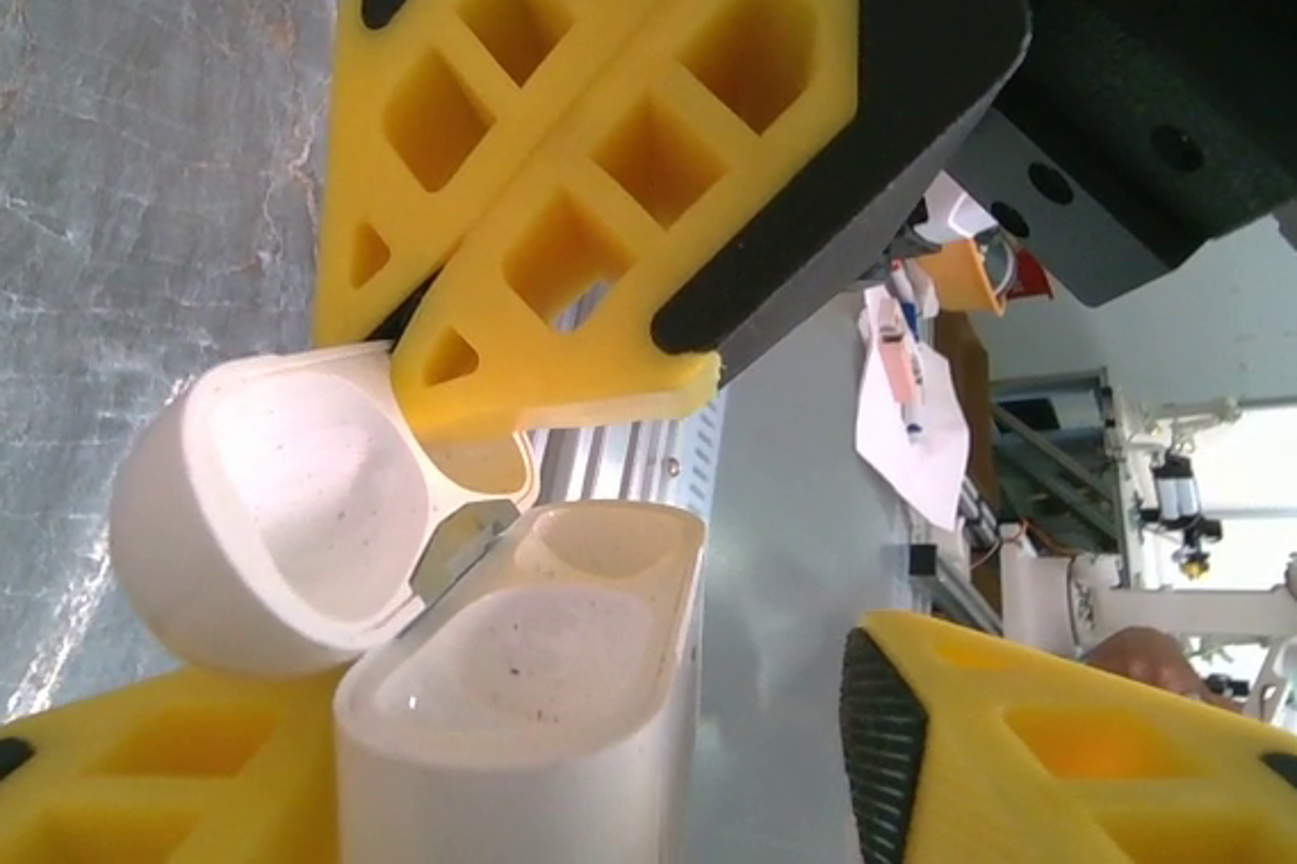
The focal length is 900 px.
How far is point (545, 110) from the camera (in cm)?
7.9
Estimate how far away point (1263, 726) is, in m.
0.07
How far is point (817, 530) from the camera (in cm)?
65.5
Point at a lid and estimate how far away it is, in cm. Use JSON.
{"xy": [281, 504], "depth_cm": 6.4}
